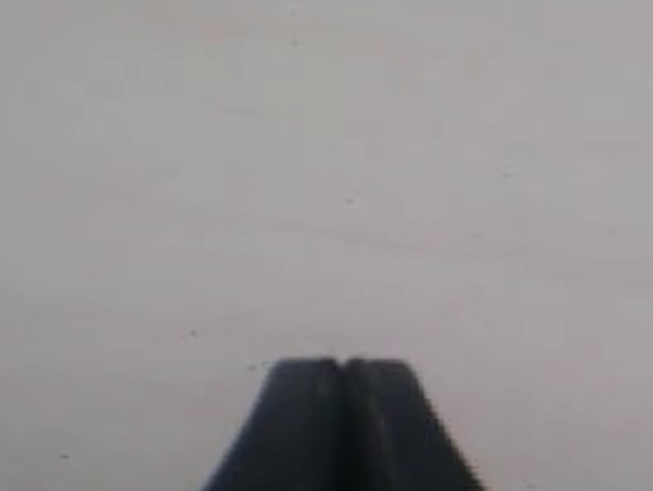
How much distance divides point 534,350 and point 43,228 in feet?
0.565

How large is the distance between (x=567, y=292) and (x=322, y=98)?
14.1 centimetres

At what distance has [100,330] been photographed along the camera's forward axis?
0.391m

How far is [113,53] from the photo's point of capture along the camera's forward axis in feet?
1.704

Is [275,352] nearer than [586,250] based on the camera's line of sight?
Yes

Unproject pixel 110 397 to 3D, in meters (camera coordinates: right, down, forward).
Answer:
(-0.064, 0.044, 0.370)

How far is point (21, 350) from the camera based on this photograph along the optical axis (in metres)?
0.380

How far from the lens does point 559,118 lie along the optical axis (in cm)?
53.4

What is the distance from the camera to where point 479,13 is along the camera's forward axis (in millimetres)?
601

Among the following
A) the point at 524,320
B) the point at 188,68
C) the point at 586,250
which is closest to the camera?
the point at 524,320

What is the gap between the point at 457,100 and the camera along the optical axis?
1.747ft

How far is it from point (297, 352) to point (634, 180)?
0.603 feet

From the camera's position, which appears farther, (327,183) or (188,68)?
(188,68)

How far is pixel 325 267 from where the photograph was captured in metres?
0.432

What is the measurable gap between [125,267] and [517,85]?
0.219 meters

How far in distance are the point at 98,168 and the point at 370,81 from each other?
137 millimetres

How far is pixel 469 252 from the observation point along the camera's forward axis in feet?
1.477

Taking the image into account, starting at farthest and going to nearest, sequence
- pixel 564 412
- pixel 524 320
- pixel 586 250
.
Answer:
pixel 586 250, pixel 524 320, pixel 564 412

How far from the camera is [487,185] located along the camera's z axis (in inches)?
19.12

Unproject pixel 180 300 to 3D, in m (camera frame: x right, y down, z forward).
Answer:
(-0.048, 0.018, 0.407)

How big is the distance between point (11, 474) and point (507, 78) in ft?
0.995

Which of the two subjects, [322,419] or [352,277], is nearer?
[322,419]

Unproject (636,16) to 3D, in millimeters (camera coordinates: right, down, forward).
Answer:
(160, -118, 625)
